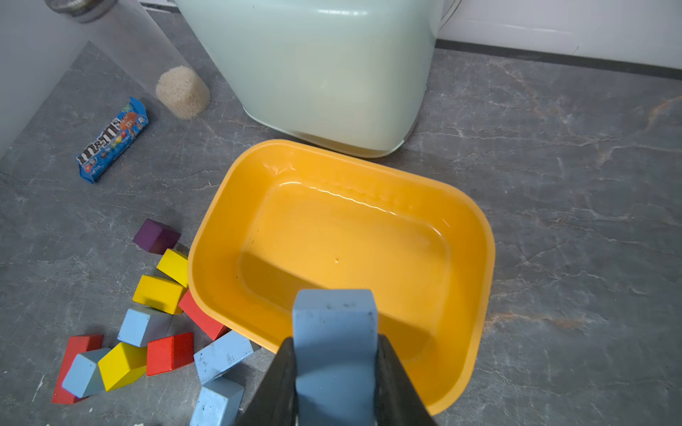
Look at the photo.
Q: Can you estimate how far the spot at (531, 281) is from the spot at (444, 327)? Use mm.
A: The spot at (531, 281) lies at a distance from the spot at (444, 327) of about 95 mm.
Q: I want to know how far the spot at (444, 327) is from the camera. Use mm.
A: The distance from the camera to the spot at (444, 327) is 212 mm.
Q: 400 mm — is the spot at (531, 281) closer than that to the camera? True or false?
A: True.
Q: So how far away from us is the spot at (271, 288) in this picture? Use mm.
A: The camera is separated from the spot at (271, 288) by 260 mm.
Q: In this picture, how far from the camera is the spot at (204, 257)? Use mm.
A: The spot at (204, 257) has a depth from the camera of 229 mm.
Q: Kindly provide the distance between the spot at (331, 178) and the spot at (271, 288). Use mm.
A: A straight line from the spot at (331, 178) to the spot at (271, 288) would be 129 mm long.
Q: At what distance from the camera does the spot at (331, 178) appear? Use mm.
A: The spot at (331, 178) sits 258 mm from the camera.
